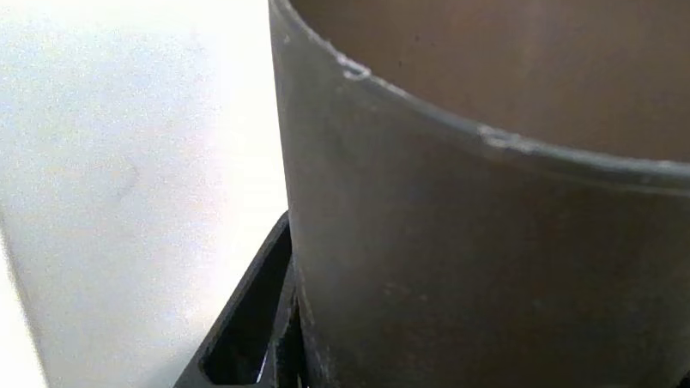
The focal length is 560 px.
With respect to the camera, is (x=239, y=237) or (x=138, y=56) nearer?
(x=138, y=56)

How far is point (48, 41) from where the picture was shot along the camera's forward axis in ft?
0.362

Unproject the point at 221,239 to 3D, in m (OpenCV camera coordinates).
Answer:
(-0.037, 0.015, 0.177)

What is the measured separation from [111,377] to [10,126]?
0.077m

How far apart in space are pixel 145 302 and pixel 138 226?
0.025 metres

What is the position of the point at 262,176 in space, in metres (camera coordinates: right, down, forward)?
(-0.026, -0.005, 0.187)

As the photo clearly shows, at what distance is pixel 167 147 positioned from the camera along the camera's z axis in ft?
0.464

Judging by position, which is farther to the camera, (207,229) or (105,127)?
(207,229)

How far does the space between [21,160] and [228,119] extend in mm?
58

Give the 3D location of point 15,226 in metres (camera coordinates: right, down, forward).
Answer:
(-0.065, 0.007, 0.118)

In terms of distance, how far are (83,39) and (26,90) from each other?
0.048 feet

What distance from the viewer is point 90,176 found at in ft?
0.410

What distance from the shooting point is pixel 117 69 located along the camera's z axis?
0.396ft

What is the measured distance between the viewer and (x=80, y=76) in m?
0.115

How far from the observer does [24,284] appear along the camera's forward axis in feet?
0.413

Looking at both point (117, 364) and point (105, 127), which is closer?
point (105, 127)

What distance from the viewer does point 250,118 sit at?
0.558 ft

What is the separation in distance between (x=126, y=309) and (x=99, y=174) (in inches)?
1.62

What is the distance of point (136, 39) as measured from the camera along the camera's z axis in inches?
4.84

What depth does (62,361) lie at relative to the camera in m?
0.142
